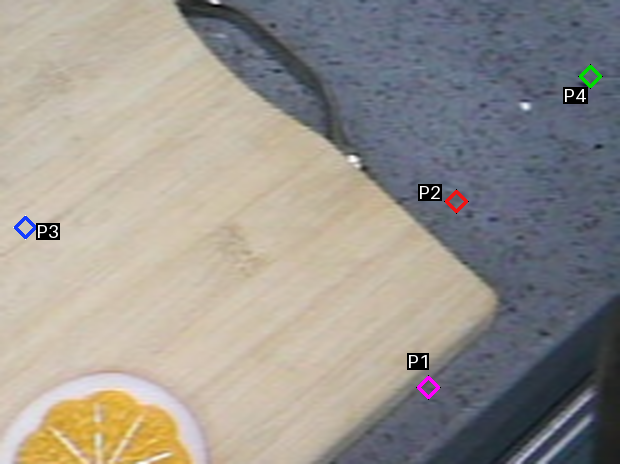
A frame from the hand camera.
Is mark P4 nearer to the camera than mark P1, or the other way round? Mark P1.
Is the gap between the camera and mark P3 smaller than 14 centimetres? No.
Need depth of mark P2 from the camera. About 35.9 centimetres.
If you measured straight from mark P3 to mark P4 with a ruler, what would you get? About 19.9 centimetres.
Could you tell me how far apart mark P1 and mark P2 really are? About 6.6 centimetres.
